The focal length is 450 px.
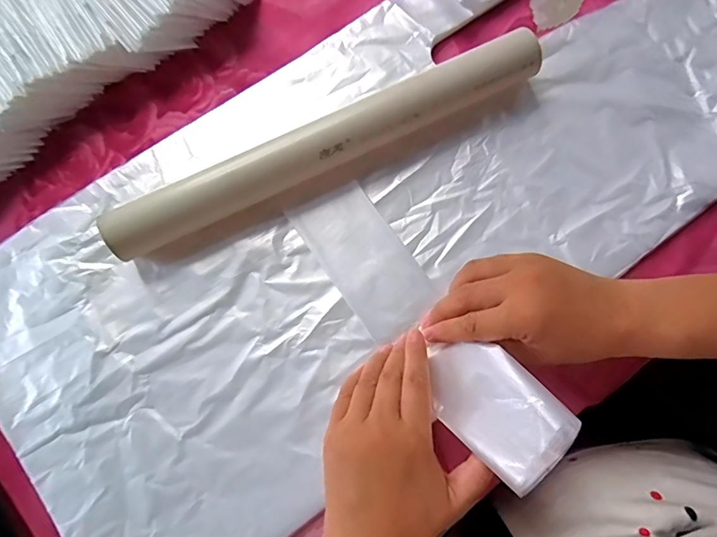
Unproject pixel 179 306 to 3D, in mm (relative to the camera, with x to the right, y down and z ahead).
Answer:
(-137, 29, 344)

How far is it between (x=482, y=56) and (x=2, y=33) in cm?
37.3

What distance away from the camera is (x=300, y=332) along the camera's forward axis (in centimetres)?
33.9

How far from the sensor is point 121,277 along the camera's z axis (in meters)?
0.349

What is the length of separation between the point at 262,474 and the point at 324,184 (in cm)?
22.0

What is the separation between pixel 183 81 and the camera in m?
0.393

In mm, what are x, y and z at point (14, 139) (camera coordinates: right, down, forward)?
(-276, -103, 360)

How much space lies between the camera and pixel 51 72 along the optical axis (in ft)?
1.143

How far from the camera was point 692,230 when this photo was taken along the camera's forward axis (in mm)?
350

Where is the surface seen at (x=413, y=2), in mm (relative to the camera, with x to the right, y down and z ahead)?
(48, -234, 395)

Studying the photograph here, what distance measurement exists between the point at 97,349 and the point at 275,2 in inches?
13.10

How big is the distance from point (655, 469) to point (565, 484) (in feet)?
0.207

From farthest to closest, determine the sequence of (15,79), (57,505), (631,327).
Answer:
(15,79), (57,505), (631,327)

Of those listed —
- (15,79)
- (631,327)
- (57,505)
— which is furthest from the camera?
(15,79)

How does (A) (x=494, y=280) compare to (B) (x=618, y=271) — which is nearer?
(A) (x=494, y=280)

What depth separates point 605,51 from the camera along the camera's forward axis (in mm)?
381

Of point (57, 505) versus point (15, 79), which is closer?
point (57, 505)

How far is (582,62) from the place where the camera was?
0.381 meters

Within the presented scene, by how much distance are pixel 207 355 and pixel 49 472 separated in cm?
13.2

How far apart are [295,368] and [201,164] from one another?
0.595 feet

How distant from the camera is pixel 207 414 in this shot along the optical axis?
32.4 cm

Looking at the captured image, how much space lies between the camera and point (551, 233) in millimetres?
349

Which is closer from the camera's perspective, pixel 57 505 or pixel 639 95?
pixel 57 505
